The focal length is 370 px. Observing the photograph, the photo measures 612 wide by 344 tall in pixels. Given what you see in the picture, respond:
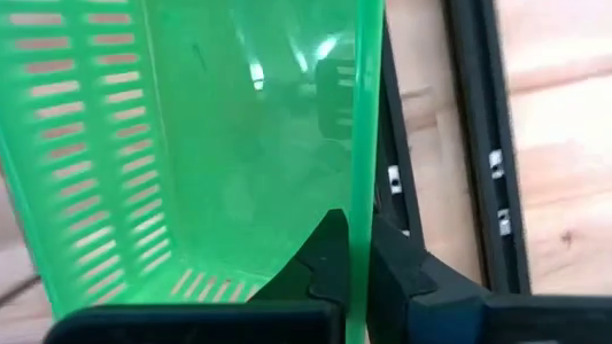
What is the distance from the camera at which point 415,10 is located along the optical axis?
0.20m

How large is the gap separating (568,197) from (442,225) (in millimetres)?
80

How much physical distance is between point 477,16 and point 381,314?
0.18 metres

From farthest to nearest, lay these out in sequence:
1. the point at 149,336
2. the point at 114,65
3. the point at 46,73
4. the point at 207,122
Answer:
the point at 207,122, the point at 114,65, the point at 46,73, the point at 149,336

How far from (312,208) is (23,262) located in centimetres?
18.2

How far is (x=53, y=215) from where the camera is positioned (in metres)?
0.15

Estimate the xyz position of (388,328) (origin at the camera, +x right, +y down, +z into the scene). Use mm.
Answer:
(16, 30, 72)

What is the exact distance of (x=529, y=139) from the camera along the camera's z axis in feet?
0.71

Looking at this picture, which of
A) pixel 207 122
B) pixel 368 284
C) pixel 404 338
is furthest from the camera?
pixel 207 122

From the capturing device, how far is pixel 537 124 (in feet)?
0.71

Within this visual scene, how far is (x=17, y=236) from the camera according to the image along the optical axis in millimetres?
226

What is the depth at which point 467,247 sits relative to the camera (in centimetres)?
22.8

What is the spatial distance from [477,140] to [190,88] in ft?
0.51

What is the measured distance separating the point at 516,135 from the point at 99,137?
0.728 feet

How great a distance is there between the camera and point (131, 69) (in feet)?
0.59

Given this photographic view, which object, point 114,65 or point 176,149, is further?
point 176,149

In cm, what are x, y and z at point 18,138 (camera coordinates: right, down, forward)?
(-10.4, -1.2, 13.5)

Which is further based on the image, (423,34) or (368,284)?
(423,34)

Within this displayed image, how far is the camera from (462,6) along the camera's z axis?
0.19 m

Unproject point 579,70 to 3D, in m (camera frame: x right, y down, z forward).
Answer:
(0.160, -0.059, 0.210)

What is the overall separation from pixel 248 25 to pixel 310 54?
3.3cm

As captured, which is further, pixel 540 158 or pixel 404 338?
pixel 540 158

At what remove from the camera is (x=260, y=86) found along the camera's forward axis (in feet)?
0.60
